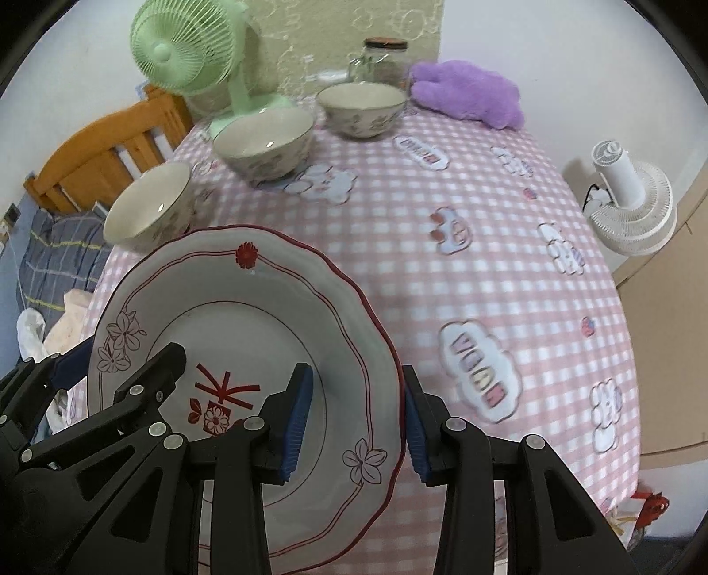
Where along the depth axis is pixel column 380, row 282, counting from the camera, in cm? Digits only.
24.2
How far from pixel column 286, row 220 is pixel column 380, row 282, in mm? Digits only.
123
